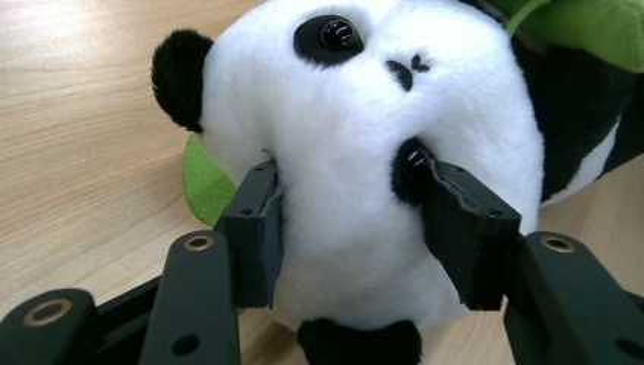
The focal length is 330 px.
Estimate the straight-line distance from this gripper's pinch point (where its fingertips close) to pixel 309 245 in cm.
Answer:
2.2

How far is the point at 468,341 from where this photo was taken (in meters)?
0.16

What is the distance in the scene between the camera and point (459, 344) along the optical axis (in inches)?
6.32

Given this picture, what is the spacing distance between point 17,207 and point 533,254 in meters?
0.17

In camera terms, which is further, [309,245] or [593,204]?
[593,204]

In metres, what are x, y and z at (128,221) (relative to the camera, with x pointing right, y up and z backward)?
(-0.080, -0.016, -0.136)

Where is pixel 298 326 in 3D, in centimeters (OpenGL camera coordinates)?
(-0.7, -4.9, -11.2)

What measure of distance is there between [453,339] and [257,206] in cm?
13.8

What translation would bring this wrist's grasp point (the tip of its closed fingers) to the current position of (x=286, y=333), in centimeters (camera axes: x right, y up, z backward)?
(-2.5, -5.6, -2.3)

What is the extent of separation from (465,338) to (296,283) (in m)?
0.11

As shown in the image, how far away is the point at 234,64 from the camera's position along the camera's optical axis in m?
0.11

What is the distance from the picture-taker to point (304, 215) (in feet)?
0.32

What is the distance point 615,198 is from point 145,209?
360 mm

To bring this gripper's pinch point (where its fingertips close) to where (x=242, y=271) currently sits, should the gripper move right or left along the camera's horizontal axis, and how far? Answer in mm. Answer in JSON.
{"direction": "left", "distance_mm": 28}

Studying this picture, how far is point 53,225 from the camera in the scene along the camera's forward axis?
12.6cm

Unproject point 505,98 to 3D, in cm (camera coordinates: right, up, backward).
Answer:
(5.5, 2.5, -9.7)

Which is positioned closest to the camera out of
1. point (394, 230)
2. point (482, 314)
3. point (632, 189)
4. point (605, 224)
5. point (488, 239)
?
point (488, 239)

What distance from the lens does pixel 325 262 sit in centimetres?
10.1

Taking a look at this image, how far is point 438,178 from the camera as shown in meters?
0.08

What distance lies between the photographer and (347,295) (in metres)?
0.10

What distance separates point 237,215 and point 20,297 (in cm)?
10.0

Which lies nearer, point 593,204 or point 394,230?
point 394,230

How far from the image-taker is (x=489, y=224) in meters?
0.07

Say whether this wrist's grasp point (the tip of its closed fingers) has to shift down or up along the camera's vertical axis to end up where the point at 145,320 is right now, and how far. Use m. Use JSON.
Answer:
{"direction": "down", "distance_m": 0.021}

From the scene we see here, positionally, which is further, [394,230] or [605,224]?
[605,224]

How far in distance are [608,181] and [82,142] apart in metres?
0.39

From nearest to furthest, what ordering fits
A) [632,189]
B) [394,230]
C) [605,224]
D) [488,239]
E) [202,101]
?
1. [488,239]
2. [394,230]
3. [202,101]
4. [605,224]
5. [632,189]
